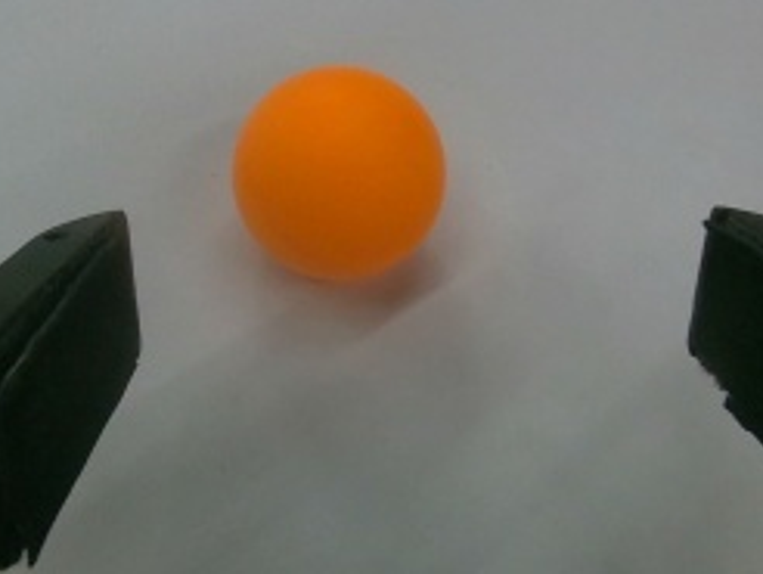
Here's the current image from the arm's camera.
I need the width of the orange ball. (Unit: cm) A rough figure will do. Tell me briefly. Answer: The real width of the orange ball is roughly 4cm.
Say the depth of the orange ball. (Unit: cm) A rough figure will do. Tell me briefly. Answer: The depth of the orange ball is 11cm.
